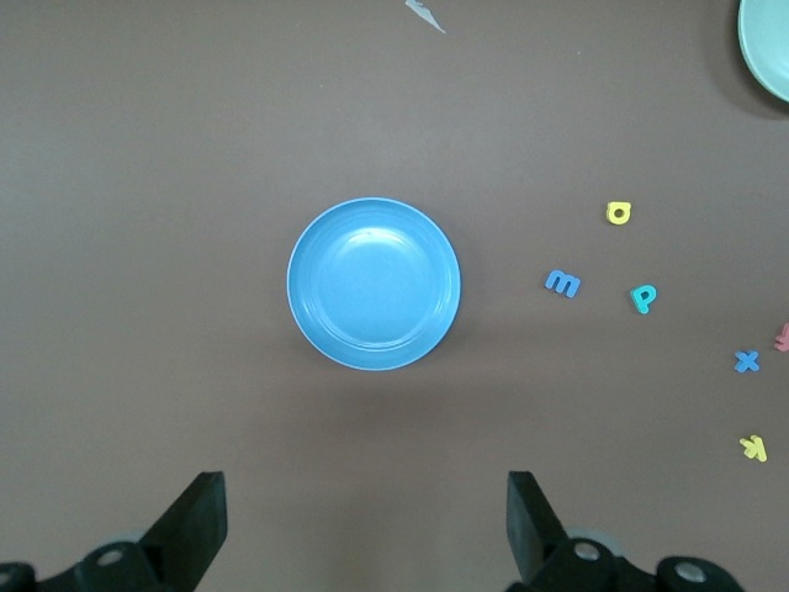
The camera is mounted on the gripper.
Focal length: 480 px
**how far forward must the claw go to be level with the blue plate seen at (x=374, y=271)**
15.7 in.

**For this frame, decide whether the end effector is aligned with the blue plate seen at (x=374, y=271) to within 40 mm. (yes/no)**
No.

